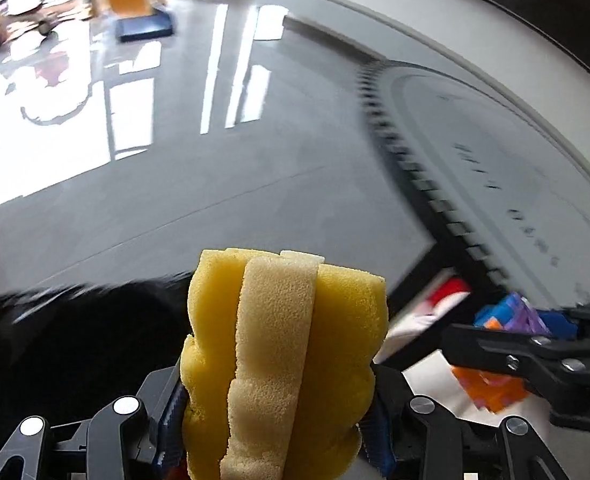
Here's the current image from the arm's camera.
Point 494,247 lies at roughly 231 mm from the camera.
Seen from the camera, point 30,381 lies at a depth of 290 mm.
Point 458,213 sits 244 mm from the camera.
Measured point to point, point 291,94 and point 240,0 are 2677 mm apart.
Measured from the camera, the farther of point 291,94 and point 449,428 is point 291,94.
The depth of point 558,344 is 80 mm.
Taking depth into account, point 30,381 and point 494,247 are 522 mm apart.
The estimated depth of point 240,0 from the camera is 2930 mm.
